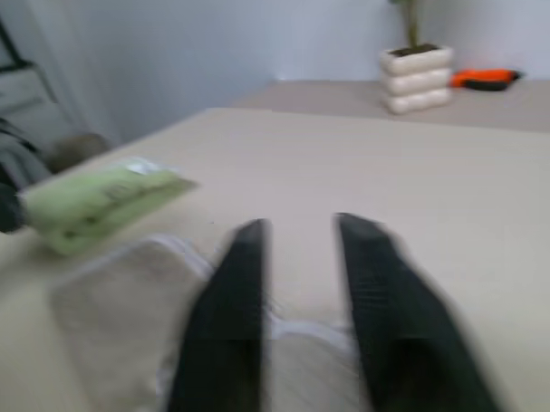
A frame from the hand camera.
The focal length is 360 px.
1. If I'm looking through this camera, how far away is the spot at pixel x=82, y=366?
[1] 23.3 centimetres
[2] 51.3 centimetres
[1]
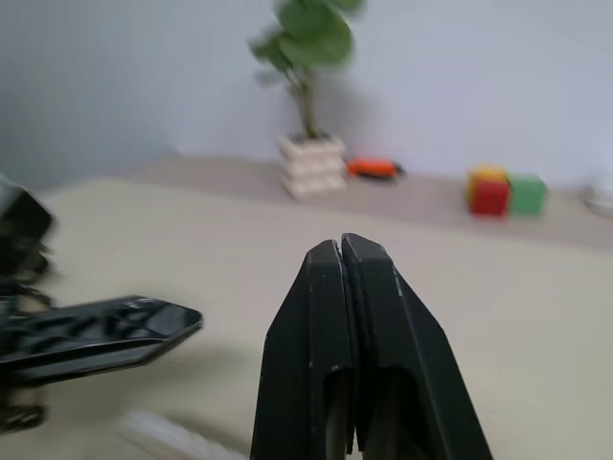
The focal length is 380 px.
2. If I'm looking through this camera, how far away is the spot at pixel x=341, y=167?
[1] 199.7 centimetres
[2] 106.5 centimetres
[3] 56.8 centimetres
[4] 374.3 centimetres
[3]
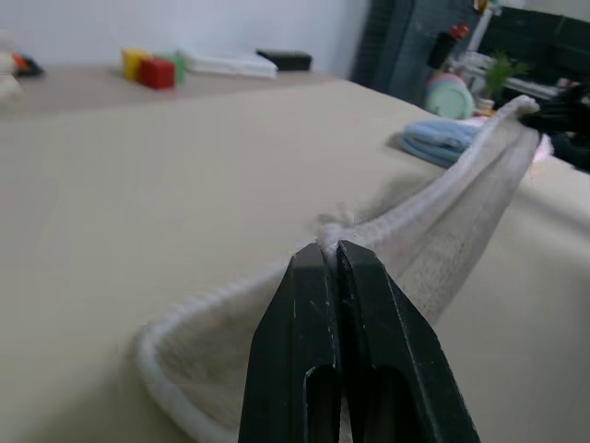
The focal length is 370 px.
3. If I'm looking through this camera, how far away is the spot at pixel x=361, y=192?
[1] 57.2 centimetres
[2] 40.7 centimetres
[2]
